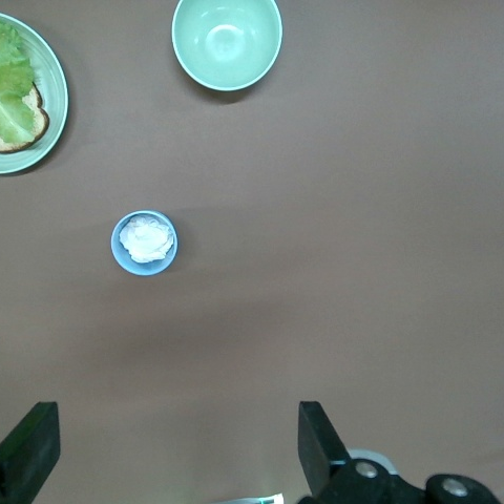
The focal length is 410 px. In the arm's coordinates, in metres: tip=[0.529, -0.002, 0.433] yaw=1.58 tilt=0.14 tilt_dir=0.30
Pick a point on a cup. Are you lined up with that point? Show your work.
Cup: at (144, 242)
Where the gripper would land: (186, 234)
Offset right in the image ≈ -0.056 m
Offset up in the image ≈ 0.002 m
Image right, in the arm's axes = (cos(yaw), sin(yaw)) = (cos(1.58), sin(1.58)) = (-0.009, 1.000)
Image up, in the arm's axes = (-sin(yaw), cos(yaw)) = (-1.000, -0.009)
Move = offset right · image right + offset up · image up = -0.056 · (-0.009, 1.000) + 0.002 · (-1.000, -0.009) = (-0.001, -0.056) m
New position = tip + move = (0.529, -0.002) + (-0.001, -0.056) = (0.528, -0.058) m
Length of the move = √((-0.001)² + (-0.056)²) = 0.056 m
Lined up (within 0.02 m)? 0.056 ≥ 0.02, so no
